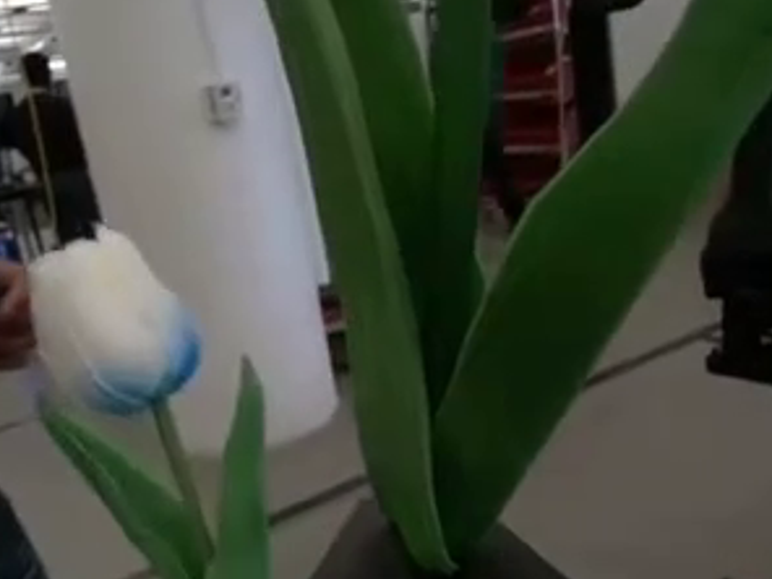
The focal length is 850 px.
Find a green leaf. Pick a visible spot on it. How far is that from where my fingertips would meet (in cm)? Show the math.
Where the fingertips would meet: pixel (424, 534), depth ≈ 10.9 cm
Green leaf: pixel (611, 212), depth ≈ 9.2 cm
Forward = object depth - fingertip depth = 9.2 - 10.9 = -1.7 cm
Right of the fingertips ≈ 1.9 cm
Down from the fingertips ≈ -3.8 cm
Straight-line distance = √(forward² + right² + down²) = √((-1.7)² + 1.9² + (-3.8)²) = 4.6 cm
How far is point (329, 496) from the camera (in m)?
2.51
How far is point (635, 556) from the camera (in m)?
2.09
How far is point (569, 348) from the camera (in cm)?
9.5
